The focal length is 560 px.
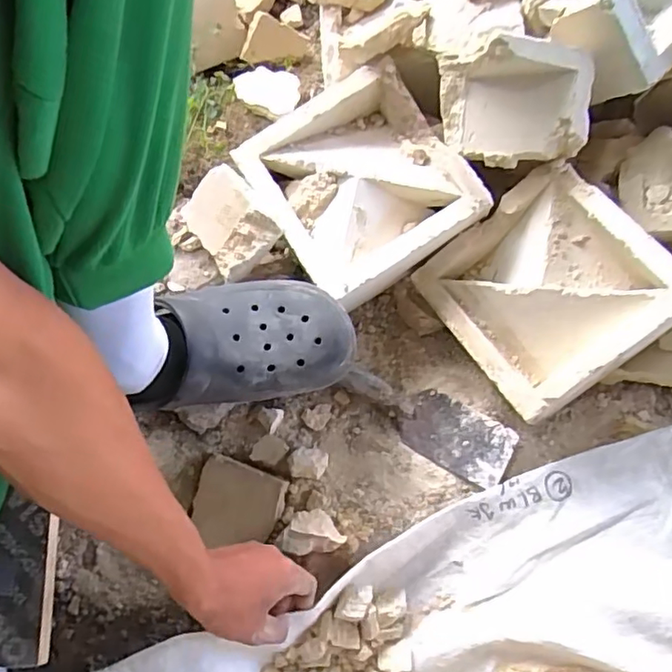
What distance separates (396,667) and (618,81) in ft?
1.988

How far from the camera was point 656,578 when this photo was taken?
56.9cm

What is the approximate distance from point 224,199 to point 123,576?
15.60 inches

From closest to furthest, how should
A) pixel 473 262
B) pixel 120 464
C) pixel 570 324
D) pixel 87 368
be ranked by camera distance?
1. pixel 87 368
2. pixel 120 464
3. pixel 570 324
4. pixel 473 262

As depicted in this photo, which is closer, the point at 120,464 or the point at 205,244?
the point at 120,464

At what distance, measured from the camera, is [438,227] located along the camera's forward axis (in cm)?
57.1

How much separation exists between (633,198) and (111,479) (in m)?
0.554

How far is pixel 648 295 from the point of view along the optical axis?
1.720 ft

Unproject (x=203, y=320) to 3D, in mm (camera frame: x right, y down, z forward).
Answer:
(-117, -14, 494)

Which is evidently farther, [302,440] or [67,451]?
[302,440]

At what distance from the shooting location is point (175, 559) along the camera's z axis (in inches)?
15.40

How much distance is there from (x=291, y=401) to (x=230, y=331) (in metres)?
0.141

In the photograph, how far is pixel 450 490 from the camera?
0.588 m

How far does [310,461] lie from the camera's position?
57.1 centimetres

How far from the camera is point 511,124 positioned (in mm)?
559

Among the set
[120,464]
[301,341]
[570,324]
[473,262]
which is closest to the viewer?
[120,464]

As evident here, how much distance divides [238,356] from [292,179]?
8.87 inches

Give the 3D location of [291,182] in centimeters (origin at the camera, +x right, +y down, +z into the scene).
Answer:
(-4.8, -16.7, 61.0)

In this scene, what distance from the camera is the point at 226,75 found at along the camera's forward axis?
0.694 metres

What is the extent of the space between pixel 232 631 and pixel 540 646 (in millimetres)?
302

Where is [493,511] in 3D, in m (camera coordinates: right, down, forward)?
(0.162, 0.180, 0.579)

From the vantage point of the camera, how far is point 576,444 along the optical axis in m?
0.620

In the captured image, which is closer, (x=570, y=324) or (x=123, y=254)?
(x=123, y=254)
